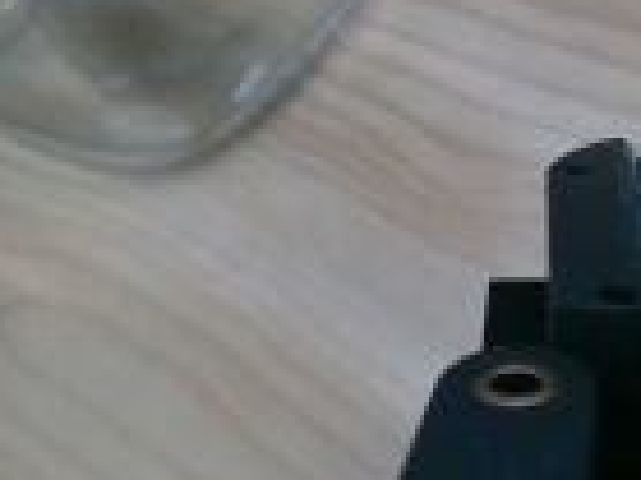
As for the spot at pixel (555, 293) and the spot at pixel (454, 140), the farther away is the spot at pixel (454, 140).
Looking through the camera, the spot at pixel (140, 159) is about 19 cm away.
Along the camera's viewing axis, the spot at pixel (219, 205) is 18 cm out.
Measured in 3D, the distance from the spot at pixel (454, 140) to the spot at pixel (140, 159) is 6 cm.
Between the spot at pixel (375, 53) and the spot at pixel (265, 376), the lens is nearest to the spot at pixel (265, 376).
